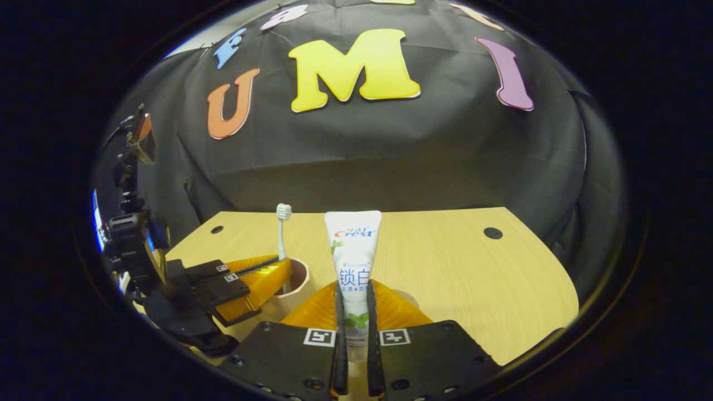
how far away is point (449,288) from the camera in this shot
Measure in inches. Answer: 9.3
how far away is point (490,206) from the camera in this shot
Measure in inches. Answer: 18.0
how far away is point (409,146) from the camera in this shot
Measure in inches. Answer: 16.4
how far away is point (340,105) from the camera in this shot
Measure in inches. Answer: 16.5
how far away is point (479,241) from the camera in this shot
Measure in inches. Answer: 13.2
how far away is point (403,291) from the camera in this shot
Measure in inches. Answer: 9.9
